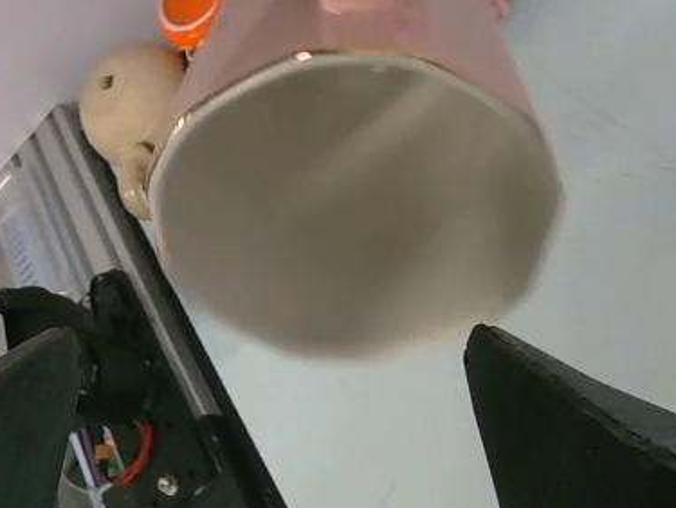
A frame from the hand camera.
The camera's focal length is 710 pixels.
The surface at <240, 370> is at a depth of 50 centimetres.
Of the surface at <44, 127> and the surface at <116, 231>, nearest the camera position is the surface at <116, 231>.
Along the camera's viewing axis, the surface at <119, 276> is 57 centimetres out.
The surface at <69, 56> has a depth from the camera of 65 centimetres.
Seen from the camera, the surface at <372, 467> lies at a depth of 44 centimetres.
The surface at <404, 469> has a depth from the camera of 43 centimetres.
